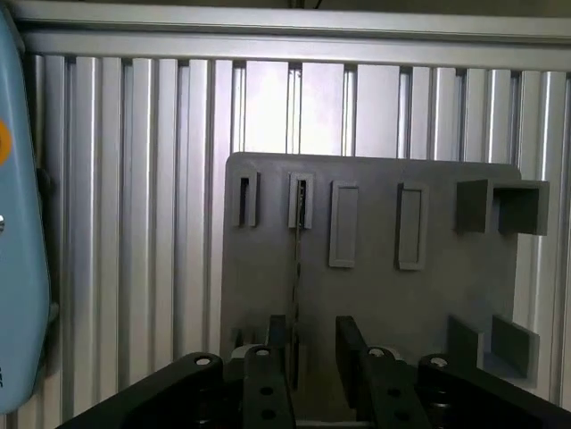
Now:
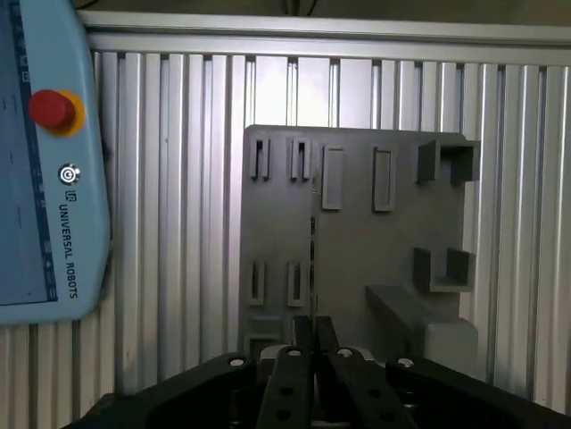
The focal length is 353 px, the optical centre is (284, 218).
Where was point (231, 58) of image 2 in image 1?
[214, 63]
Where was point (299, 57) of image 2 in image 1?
[303, 62]
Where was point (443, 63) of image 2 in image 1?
[494, 70]
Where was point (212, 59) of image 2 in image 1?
[190, 64]
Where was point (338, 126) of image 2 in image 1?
[353, 153]
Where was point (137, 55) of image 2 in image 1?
[92, 60]
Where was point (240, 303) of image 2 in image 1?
hidden
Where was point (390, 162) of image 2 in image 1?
[421, 204]
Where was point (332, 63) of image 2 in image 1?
[347, 70]
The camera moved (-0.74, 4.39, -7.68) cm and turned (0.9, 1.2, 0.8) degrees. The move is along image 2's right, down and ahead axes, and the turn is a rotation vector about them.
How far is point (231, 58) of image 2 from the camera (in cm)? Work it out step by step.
Match in image 1: (214, 63)
Lens distortion: small
Corrected for the turn = (214, 63) rotated by (-0.9, -1.2, -0.8) degrees = (205, 70)
Parallax in x = 205 − 231 = -26 px
Pixels from centre = 205 − 284 = -79 px
Depth = (focal length × move right − pixels from centre × move ahead) / parallax = (353 × (-0.74) − (-79) × (-7.68)) / (-26) = (-261.22 − 606.72) / (-26) = -867.94 / (-26) = 33.4 cm
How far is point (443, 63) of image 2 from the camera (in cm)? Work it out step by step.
Match in image 1: (494, 70)
Lens distortion: small
Corrected for the turn = (494, 70) rotated by (-0.9, -1.2, -0.8) degrees = (481, 75)
Parallax in x = 481 − 443 = 38 px
Pixels from centre = 481 − 284 = 197 px
Depth = (focal length × move right − pixels from centre × move ahead) / parallax = (353 × (-0.74) − 197 × (-7.68)) / 38 = (-261.22 − (-1512.96)) / 38 = 1251.74 / 38 = 32.9 cm
